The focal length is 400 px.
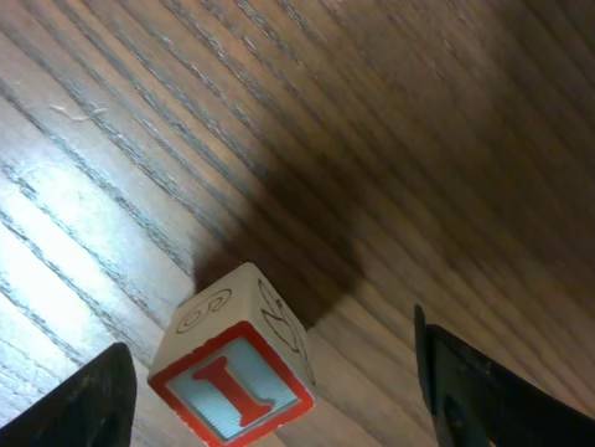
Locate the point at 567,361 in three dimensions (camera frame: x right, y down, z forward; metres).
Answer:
(0.084, 0.043, 0.133)

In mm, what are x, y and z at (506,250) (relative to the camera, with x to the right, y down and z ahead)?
(59, 8, 119)

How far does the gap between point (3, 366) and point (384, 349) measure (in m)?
0.120

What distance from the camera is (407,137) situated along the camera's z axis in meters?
0.107

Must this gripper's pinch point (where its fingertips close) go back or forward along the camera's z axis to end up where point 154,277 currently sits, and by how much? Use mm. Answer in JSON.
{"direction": "forward", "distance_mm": 18}

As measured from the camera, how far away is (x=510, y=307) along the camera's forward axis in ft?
0.410

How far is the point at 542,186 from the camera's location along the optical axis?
114 mm

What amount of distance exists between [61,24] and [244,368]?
91 mm

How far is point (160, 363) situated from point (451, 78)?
0.324 ft

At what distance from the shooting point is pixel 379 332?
124 mm

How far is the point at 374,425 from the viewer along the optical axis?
135 mm

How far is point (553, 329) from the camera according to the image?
0.128 metres

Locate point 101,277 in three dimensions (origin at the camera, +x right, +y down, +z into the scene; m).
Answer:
(-0.057, 0.016, 0.112)

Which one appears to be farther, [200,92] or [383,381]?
[383,381]

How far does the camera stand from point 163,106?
0.099 metres

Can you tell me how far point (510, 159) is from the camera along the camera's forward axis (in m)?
0.111

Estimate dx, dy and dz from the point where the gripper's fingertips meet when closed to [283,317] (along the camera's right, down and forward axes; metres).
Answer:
(0.004, -0.009, 0.013)

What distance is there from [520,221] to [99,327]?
0.412 feet

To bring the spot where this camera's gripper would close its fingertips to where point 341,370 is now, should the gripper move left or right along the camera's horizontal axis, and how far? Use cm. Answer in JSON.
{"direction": "right", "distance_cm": 2.2}

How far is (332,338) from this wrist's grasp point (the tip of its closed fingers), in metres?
0.035

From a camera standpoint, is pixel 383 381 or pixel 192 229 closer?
pixel 192 229

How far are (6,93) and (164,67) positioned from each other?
0.041m

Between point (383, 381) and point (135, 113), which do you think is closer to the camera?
point (135, 113)

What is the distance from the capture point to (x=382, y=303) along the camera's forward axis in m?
0.121

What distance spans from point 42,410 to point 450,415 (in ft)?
0.250
